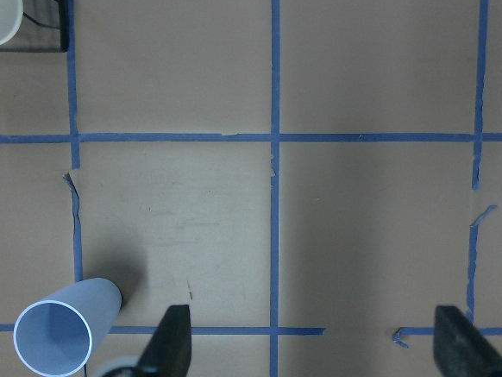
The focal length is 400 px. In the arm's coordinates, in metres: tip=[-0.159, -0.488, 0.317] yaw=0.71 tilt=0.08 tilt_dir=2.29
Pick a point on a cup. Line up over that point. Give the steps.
Cup: pixel (58, 331)
Going straight down, the gripper lands at: (291, 210)
Error right in the picture ≈ -0.264 m
Error up in the picture ≈ -0.125 m
Picture right, in the arm's axes = (cos(yaw), sin(yaw)) = (cos(0.71), sin(0.71)) = (0.758, 0.652)
Picture up, in the arm's axes = (-sin(yaw), cos(yaw)) = (-0.652, 0.758)
Move = error right · picture right + error up · picture up = -0.264 · (0.758, 0.652) + (-0.125) · (-0.652, 0.758) = (-0.119, -0.267) m
Target = tip + move = (-0.159, -0.488) + (-0.119, -0.267) = (-0.278, -0.755) m
Distance to move = √((-0.119)² + (-0.267)²) = 0.292 m
Lined up before moving (within 0.02 m)? 0.292 ≥ 0.02, so no
